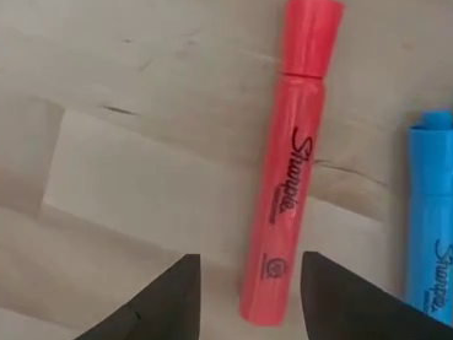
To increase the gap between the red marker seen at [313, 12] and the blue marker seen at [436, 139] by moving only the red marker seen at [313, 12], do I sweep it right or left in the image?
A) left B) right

A

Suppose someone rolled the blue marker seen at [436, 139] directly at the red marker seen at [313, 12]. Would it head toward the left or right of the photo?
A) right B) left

B

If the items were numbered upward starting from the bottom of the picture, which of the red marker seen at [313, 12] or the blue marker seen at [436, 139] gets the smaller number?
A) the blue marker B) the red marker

A

